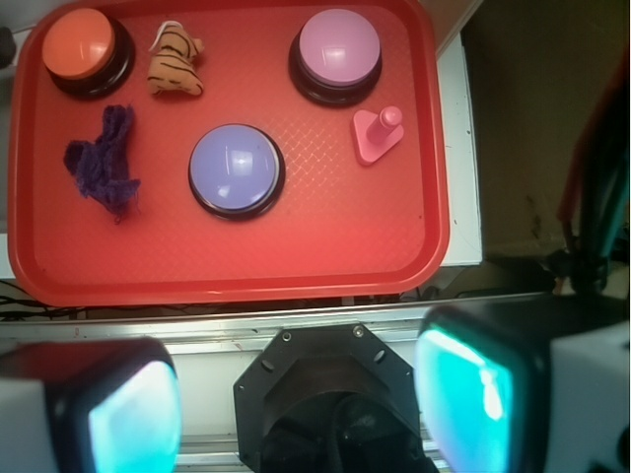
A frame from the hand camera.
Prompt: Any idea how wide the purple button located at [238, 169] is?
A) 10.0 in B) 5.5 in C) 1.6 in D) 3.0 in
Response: D

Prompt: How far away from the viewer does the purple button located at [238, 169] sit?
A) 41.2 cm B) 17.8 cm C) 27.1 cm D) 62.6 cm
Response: C

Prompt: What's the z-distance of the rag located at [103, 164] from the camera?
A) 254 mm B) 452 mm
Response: A

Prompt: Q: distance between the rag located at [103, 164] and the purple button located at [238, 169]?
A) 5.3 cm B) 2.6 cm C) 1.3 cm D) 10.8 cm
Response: D

